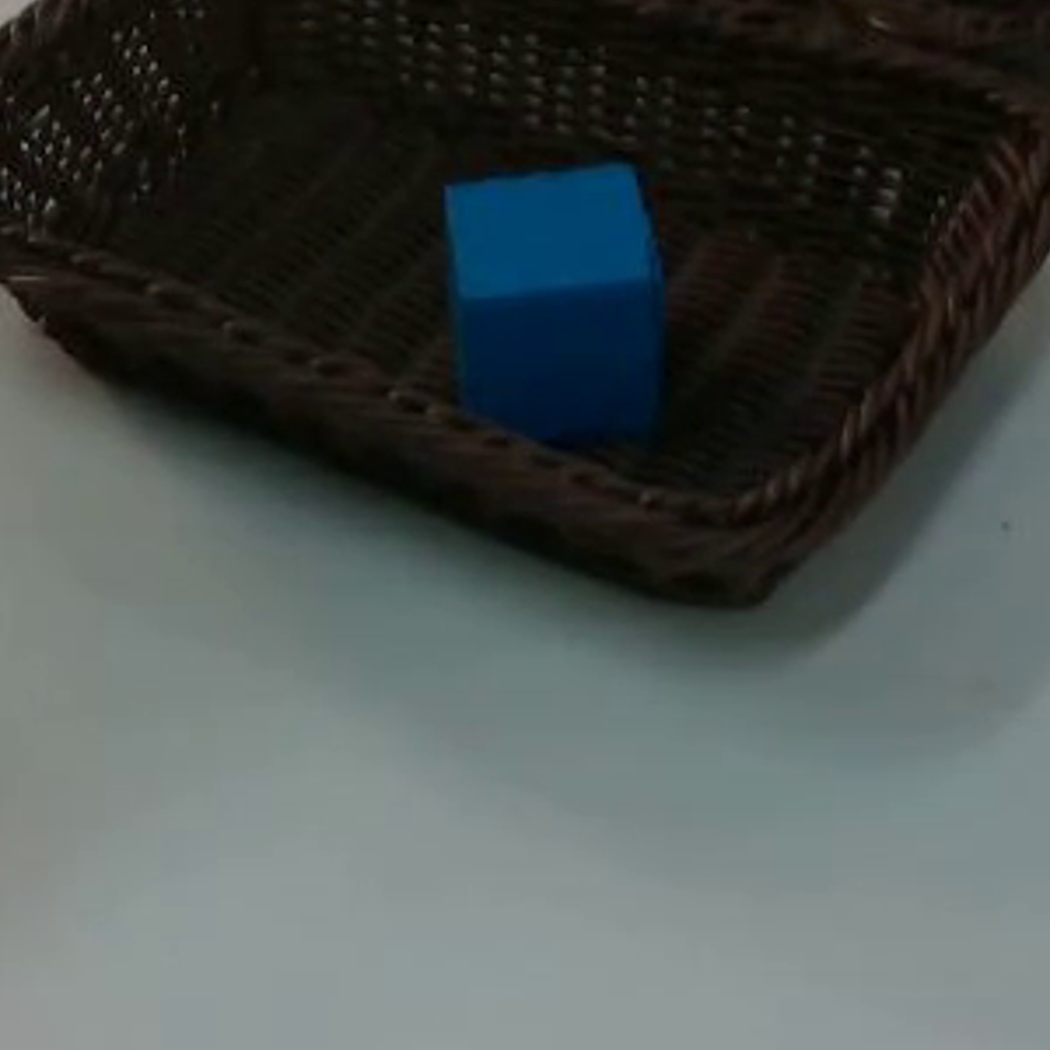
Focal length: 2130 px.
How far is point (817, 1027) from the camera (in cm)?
45.5
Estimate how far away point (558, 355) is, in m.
0.540
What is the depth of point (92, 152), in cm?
63.3
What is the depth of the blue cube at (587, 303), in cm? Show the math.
Actual span: about 5.1 cm
Endpoints: (457, 316), (663, 297)
Apparent span = sqrt((663 - 457)^2 + (316 - 297)^2) = 207 px
Distance = focal length * actual span / apparent span = 2130 * 5.1 / 207 = 52.5 cm
